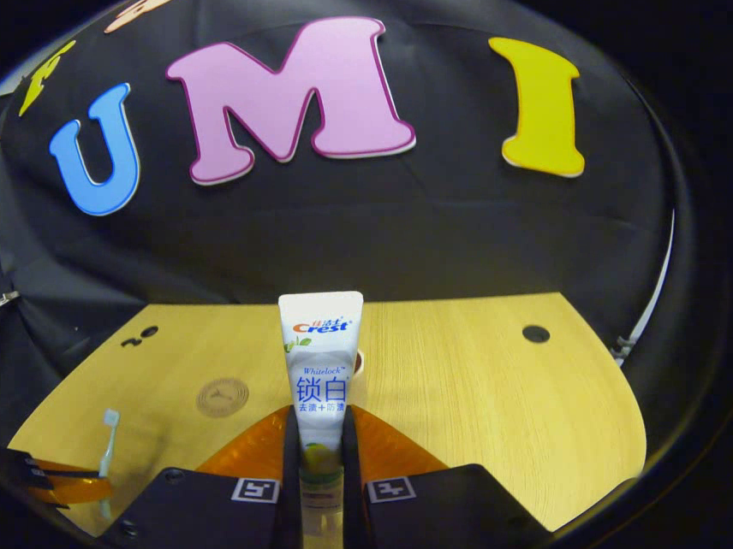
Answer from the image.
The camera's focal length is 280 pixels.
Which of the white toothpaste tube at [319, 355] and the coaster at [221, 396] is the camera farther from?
coaster
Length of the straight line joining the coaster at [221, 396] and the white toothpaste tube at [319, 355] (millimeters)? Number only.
361
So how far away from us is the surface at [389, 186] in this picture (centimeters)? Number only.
41.2
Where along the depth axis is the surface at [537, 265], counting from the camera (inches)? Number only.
19.9
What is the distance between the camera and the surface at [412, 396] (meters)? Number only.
0.351
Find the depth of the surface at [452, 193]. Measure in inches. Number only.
16.5
